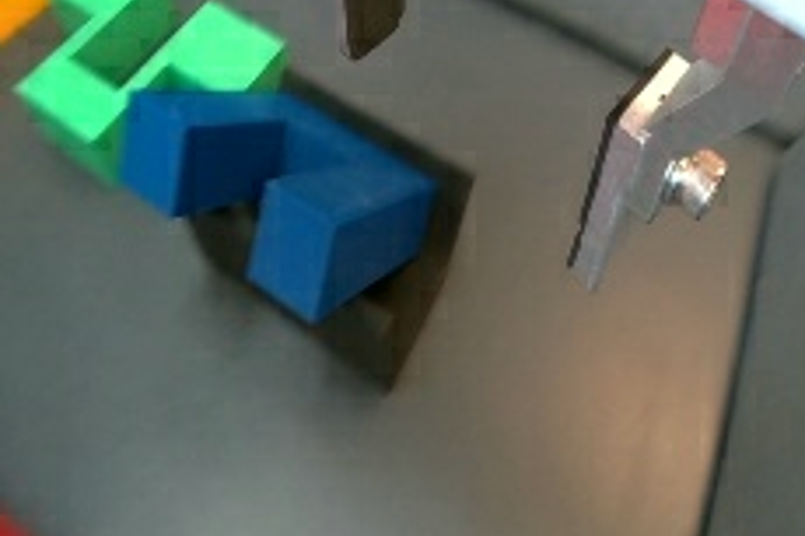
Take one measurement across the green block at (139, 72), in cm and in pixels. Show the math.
True span ≈ 10.7 cm
Edge pixels: (87, 166), (173, 13)
Apparent span = sqrt((173 - 87)^2 + (166 - 13)^2) = 176 px
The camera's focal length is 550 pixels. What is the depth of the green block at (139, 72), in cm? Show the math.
Depth = focal length * true span / apparent span = 550 * 10.7 / 176 = 33.4 cm
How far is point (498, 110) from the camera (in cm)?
35.0
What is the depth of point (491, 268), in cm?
29.8
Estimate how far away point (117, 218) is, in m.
0.30
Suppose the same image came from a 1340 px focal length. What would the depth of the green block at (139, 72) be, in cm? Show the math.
Depth = focal length * true span / apparent span = 1340 * 10.7 / 176 = 81.5 cm
